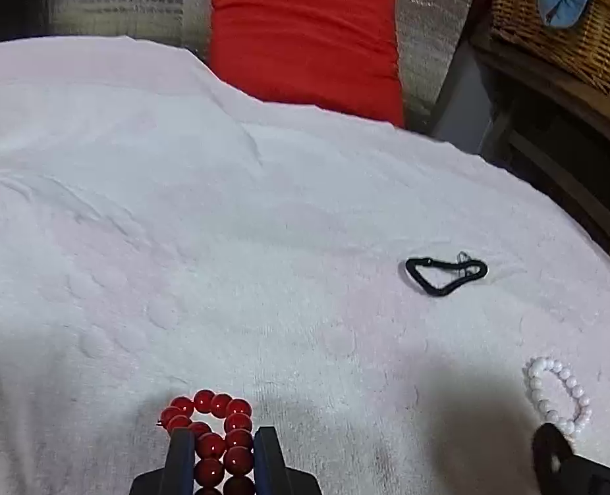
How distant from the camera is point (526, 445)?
196 mm

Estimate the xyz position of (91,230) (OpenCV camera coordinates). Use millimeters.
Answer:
(-134, -15, 233)

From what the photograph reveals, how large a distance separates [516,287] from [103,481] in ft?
1.119

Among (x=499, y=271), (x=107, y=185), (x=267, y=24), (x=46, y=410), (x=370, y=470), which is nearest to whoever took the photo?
(x=46, y=410)

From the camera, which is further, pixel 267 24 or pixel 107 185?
pixel 267 24

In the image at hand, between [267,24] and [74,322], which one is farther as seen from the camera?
[267,24]

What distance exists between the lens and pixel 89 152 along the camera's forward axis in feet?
1.141

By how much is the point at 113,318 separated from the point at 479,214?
1.306 feet

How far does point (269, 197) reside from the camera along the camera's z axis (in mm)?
324

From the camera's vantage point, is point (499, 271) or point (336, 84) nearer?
point (499, 271)

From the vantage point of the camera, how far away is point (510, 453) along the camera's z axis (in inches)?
7.45

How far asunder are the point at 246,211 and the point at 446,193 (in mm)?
263

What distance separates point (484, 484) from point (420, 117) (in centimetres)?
101.2

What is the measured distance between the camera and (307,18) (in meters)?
0.724

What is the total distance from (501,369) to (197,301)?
0.655 ft

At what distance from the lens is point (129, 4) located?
2.443 feet

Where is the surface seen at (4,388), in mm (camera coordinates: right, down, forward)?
(-135, 59, 137)

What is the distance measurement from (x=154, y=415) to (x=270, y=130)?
370mm

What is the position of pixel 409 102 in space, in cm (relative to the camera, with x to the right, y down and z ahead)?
(28.7, -39.0, 100.5)

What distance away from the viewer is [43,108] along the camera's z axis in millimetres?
383

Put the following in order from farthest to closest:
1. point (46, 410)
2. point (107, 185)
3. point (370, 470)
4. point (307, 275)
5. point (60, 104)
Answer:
1. point (60, 104)
2. point (107, 185)
3. point (307, 275)
4. point (370, 470)
5. point (46, 410)

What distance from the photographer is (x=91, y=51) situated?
44.8 cm

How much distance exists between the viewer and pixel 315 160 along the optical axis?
1.370ft
